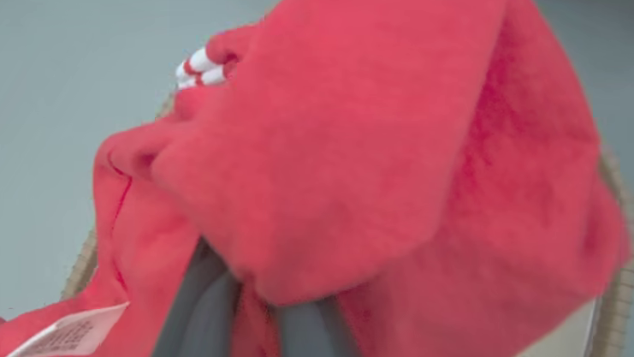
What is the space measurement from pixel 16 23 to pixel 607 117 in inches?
22.41

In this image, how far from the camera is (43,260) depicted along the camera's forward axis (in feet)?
1.17

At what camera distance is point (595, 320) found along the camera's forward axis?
19.6 centimetres

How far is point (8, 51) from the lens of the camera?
0.40 m

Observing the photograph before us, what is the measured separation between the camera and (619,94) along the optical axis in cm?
35.9

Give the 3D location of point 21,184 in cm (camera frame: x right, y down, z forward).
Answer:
(-28.6, 0.6, 37.1)

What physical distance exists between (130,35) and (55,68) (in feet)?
0.28

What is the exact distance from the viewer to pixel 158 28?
15.66 inches

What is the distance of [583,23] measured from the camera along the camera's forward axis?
371 millimetres

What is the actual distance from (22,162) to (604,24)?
54.1cm

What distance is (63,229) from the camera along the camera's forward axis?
362 mm

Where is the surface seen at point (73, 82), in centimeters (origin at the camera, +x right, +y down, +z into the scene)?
(-24.4, -9.7, 39.0)

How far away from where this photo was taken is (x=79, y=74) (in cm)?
39.1

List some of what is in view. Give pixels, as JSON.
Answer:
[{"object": "white tag", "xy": [68, 334]}]
